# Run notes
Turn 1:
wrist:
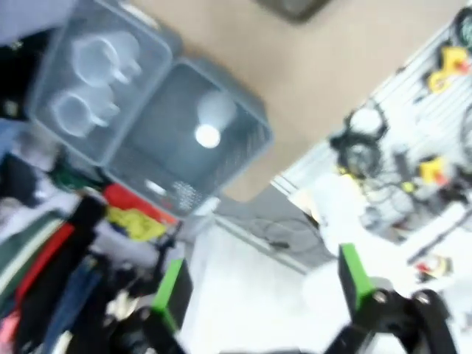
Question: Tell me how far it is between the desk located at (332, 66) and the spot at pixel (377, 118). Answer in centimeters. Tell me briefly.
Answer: 29.2 cm or so.

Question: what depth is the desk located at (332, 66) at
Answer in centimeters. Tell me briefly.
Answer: Its depth is about 49.4 cm.

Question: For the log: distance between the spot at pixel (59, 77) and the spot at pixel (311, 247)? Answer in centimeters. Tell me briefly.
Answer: approx 209.5 cm

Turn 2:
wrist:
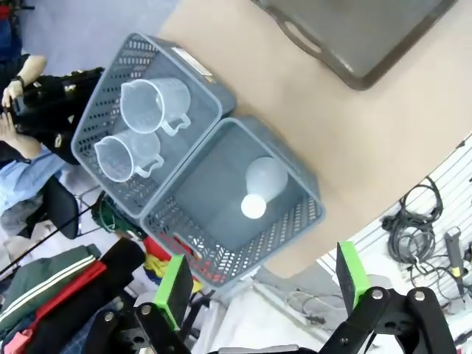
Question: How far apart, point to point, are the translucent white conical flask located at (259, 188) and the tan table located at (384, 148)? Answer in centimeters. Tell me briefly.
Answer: The distance is about 25.4 cm.

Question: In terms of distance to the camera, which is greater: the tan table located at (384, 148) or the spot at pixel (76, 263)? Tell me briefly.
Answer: That's the spot at pixel (76, 263).

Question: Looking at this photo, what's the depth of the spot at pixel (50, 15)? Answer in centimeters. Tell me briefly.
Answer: About 149.4 cm.

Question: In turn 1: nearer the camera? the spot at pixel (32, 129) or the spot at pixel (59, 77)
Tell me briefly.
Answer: I'd say the spot at pixel (59, 77).

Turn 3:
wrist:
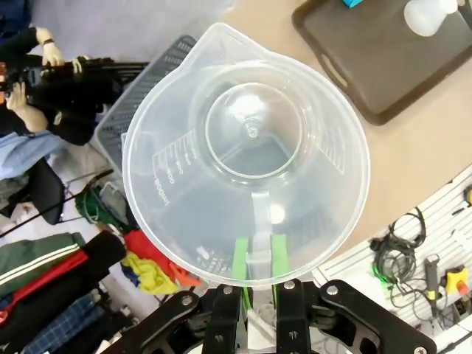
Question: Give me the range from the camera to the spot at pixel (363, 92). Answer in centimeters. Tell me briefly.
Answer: It's 48.3 cm away.

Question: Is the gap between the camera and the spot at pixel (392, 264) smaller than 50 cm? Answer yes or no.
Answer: no

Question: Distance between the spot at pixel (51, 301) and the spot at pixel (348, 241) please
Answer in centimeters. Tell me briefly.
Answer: Just about 123.5 cm.

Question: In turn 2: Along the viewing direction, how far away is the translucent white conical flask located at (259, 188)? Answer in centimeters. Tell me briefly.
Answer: 45.6 cm, roughly.

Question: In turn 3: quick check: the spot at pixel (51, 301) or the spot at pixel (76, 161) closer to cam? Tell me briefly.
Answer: The spot at pixel (51, 301) is closest.

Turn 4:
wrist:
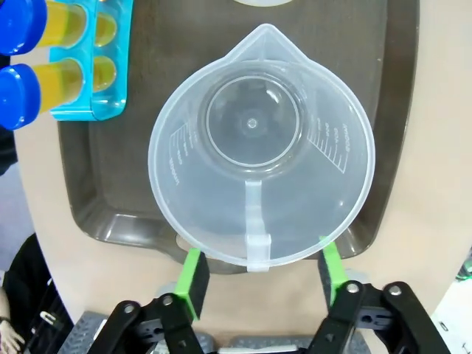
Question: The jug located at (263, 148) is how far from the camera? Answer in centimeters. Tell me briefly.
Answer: About 21.8 cm.

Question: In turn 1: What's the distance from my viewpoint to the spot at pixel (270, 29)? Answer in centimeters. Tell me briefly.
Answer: 46.1 cm, roughly.

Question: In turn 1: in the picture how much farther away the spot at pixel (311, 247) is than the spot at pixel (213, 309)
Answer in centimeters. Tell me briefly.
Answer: Estimated 61.1 cm.

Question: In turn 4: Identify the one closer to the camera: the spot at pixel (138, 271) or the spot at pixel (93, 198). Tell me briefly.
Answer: The spot at pixel (93, 198), I think.

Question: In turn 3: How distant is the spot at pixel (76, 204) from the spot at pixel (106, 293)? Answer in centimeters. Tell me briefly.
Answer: Close to 109.0 cm.

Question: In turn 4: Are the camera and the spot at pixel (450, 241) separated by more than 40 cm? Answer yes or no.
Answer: no

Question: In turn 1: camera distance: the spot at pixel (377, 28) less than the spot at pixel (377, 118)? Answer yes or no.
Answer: yes

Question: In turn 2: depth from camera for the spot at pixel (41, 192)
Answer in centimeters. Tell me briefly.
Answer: Its depth is about 157.2 cm.

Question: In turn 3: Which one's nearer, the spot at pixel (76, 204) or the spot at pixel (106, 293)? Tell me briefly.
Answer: Closer: the spot at pixel (76, 204)

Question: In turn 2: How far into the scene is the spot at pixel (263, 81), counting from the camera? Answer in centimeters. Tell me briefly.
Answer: 47.5 cm.

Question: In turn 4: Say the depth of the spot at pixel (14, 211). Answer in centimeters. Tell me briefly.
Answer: 132.6 cm, roughly.

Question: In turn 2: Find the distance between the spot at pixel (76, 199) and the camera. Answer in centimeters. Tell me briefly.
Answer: 162.6 cm or so.

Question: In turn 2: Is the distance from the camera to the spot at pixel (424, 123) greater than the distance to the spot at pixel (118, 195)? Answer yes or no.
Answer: no

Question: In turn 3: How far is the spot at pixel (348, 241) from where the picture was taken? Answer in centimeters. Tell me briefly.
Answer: The spot at pixel (348, 241) sits about 59.3 cm away.

